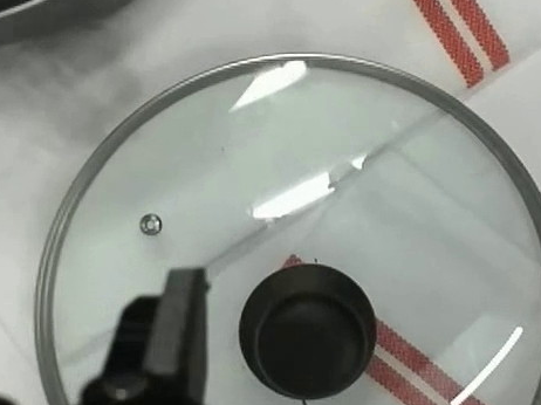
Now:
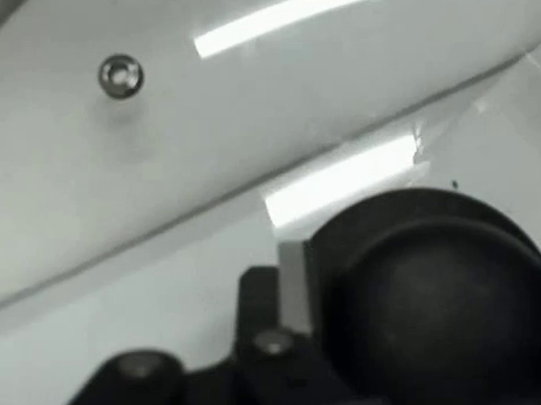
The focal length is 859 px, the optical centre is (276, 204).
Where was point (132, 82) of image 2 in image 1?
[156, 226]
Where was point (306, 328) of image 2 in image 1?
on the gripper
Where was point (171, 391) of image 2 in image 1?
on the gripper
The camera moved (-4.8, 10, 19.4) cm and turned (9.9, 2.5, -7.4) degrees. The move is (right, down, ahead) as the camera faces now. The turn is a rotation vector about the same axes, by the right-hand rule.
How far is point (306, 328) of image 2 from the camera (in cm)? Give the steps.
In image 1: it moves with the camera, so can't triangulate
Depth by eye ≈ 13.2 cm
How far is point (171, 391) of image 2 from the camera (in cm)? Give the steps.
In image 1: it moves with the camera, so can't triangulate
Depth by eye ≈ 11.3 cm
